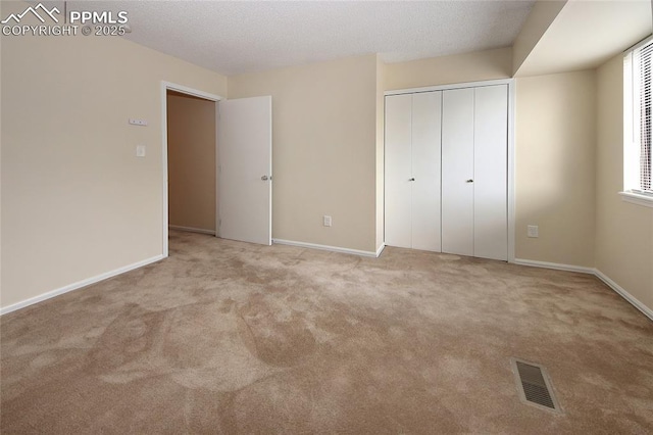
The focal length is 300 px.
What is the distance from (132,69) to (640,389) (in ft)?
15.0

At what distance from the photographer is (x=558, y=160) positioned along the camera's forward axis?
3.20m

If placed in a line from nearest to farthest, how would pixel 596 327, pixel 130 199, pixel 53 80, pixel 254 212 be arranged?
pixel 596 327 < pixel 53 80 < pixel 130 199 < pixel 254 212

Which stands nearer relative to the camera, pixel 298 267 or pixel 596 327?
pixel 596 327

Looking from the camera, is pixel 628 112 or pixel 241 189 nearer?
pixel 628 112

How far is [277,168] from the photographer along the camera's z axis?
4211mm

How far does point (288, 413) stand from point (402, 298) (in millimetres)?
1433

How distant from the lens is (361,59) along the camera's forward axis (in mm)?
3574

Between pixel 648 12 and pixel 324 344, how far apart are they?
2.93 meters

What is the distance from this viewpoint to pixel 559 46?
2.44 m

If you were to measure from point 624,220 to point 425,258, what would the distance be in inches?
68.9

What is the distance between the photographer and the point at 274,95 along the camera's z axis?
4117mm

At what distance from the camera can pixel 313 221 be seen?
13.3 ft

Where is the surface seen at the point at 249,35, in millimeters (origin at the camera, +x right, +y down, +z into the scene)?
(-781, -1846, 3049)

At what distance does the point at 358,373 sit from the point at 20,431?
56.6 inches

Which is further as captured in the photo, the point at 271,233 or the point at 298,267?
the point at 271,233

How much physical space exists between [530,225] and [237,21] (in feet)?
12.1

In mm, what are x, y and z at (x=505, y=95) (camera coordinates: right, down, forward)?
(1997, -1359, 3354)

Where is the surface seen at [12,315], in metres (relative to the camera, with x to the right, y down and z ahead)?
(-2.31, 0.72, 2.22)

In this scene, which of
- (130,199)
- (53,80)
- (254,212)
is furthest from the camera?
(254,212)

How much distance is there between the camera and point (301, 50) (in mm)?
3434

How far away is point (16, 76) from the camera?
2.27 m

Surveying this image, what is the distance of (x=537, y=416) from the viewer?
128 cm
